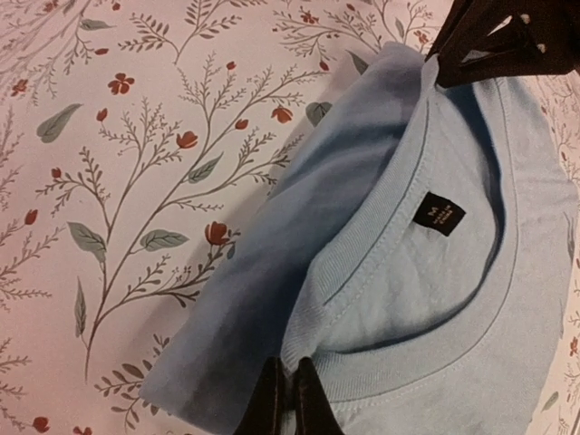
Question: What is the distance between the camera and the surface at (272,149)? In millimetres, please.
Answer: The surface at (272,149) sits about 164 millimetres away.

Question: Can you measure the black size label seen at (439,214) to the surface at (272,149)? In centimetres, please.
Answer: Looks like 9.3 centimetres.

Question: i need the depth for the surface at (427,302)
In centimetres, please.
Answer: About 13.8 centimetres.

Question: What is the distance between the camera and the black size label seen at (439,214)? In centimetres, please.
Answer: I'd estimate 14.2 centimetres.

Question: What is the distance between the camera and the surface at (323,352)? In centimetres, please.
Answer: It's about 11.9 centimetres away.

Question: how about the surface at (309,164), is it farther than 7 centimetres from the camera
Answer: yes

